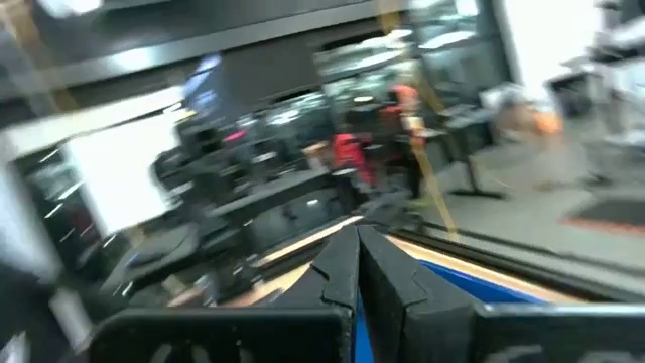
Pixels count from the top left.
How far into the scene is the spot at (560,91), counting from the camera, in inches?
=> 163 inches
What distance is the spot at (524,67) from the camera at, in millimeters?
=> 4355 millimeters
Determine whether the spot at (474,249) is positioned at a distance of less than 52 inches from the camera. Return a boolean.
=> true
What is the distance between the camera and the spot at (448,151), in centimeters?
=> 440 centimeters
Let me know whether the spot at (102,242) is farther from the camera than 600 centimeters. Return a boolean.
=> false
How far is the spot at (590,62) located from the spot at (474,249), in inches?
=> 147 inches
